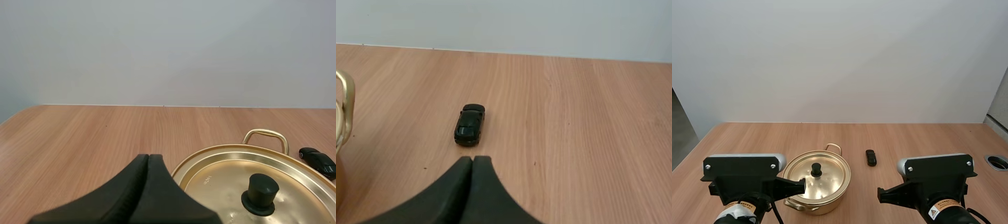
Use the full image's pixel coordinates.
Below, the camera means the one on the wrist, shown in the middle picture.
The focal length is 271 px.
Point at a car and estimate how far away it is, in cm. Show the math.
Pixel: (470, 125)
Endpoints: (457, 121), (481, 127)
Span in the image = √((481 - 457)² + (127 - 121)²) = 25 px
Actual span ≈ 2.8 cm
Distance = focal length × actual span / span in the image = 271 × 2.8 / 25 = 30.4 cm
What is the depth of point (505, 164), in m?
0.28
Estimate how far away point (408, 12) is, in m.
0.47
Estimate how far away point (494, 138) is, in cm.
31.1
